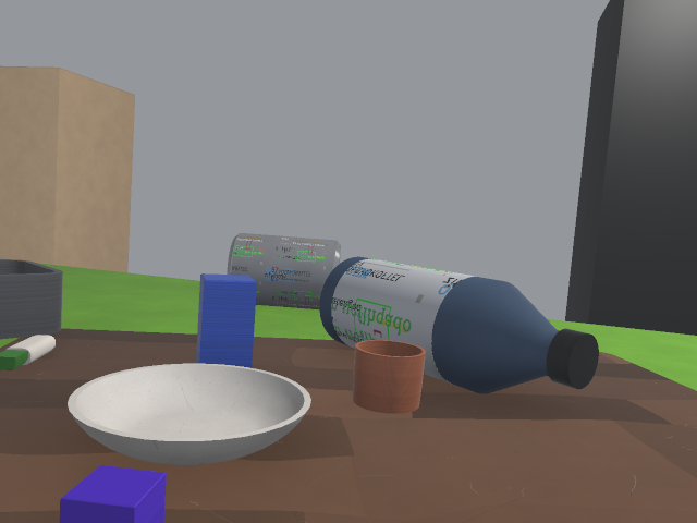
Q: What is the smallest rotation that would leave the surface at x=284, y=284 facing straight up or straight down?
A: approximately 75°
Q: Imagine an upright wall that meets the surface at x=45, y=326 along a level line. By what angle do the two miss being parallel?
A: approximately 0°
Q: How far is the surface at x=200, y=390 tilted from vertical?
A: approximately 50°
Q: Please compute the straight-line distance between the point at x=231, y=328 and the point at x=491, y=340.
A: approximately 14 centimetres
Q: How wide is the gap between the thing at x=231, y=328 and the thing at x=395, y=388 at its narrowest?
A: approximately 6 centimetres
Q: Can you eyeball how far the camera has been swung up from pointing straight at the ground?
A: approximately 85°
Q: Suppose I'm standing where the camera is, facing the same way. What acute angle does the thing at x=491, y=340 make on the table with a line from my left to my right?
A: approximately 51°
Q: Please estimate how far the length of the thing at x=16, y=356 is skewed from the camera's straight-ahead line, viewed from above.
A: approximately 5°
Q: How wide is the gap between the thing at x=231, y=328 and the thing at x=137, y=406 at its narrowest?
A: approximately 1 centimetre
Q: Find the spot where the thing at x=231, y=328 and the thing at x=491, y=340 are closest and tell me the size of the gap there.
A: approximately 9 centimetres
